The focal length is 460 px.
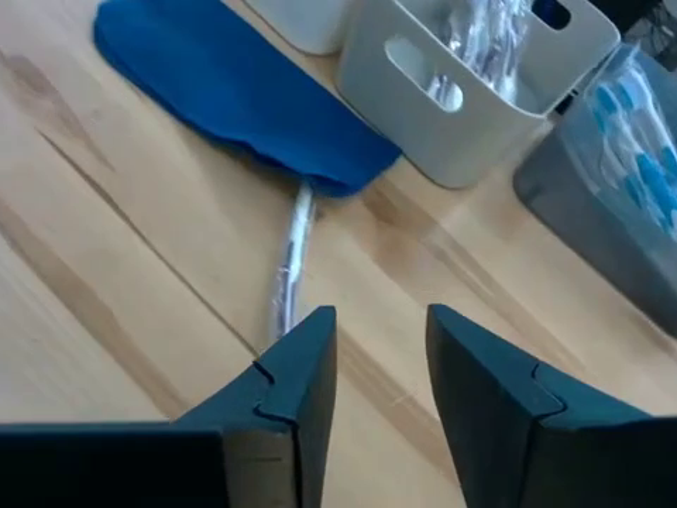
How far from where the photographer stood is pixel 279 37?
12.81 inches

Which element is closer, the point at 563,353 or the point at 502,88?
the point at 563,353

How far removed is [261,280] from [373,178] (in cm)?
9.9

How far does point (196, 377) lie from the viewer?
0.199 m

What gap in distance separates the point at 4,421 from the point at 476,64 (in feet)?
1.109

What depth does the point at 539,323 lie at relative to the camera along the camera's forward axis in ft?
0.929

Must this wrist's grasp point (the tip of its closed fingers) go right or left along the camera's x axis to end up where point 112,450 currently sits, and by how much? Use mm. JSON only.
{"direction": "left", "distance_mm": 29}

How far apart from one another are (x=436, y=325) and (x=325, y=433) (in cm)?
3.1

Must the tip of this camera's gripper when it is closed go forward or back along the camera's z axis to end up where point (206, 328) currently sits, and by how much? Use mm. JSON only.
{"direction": "forward", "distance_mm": 102}

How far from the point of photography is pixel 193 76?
277 millimetres

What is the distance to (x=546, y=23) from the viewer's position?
14.87 inches

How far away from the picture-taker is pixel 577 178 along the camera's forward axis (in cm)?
30.0

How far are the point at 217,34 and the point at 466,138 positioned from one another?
176 mm

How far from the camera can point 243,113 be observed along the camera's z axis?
27.5 cm

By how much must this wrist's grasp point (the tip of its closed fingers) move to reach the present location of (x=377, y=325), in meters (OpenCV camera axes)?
(0.008, 0.020, 0.134)

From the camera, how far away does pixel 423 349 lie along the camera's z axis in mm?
245

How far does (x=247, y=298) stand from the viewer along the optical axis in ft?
0.736

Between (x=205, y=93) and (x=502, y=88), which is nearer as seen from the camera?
(x=205, y=93)

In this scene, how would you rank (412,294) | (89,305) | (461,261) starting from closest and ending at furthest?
(89,305)
(412,294)
(461,261)

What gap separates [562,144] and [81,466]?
319mm

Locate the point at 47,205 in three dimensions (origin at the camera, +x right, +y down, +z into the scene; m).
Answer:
(-0.134, -0.022, 0.212)

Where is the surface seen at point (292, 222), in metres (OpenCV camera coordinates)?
(-0.024, -0.017, 0.246)

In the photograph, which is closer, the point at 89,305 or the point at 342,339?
the point at 89,305

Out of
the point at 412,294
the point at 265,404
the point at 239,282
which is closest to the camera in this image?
the point at 265,404

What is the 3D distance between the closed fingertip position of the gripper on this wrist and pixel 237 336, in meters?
0.122

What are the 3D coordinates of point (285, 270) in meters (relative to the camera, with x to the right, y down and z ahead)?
(-0.027, 0.008, 0.234)

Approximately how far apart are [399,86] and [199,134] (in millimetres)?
123
